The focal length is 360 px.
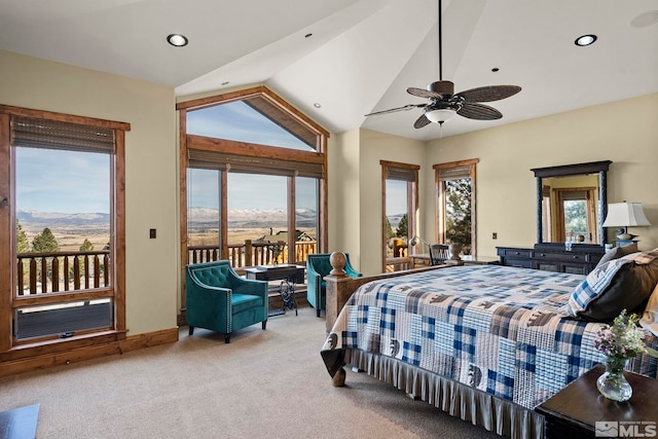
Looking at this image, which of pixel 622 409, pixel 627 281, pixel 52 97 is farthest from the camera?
pixel 52 97

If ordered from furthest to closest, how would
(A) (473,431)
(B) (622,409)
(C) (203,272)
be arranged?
(C) (203,272) → (A) (473,431) → (B) (622,409)

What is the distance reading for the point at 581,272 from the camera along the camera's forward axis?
4.96 meters

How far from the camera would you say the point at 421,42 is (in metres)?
4.27

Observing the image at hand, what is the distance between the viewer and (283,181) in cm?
599

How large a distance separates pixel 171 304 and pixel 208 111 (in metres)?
2.72

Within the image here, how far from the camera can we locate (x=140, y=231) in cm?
398

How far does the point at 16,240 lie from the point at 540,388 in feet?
14.8

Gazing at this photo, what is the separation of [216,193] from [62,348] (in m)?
2.59

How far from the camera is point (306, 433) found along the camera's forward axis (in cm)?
229

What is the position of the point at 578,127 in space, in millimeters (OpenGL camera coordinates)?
(3581, 1314, -5219)

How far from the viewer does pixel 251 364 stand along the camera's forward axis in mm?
3428

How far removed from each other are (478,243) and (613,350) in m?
5.37

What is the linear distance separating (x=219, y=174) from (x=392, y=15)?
3.09 m

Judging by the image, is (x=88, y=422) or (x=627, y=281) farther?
(x=88, y=422)

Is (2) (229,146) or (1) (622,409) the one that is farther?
(2) (229,146)

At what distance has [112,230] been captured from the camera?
3.89m

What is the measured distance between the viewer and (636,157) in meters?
4.69

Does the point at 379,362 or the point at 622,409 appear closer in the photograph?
the point at 622,409

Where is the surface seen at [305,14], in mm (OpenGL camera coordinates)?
(-216, 1907, -3387)

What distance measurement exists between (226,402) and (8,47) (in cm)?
362

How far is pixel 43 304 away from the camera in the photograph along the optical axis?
359 centimetres

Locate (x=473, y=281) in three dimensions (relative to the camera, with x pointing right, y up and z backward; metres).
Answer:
(1.22, -0.52, -3.06)
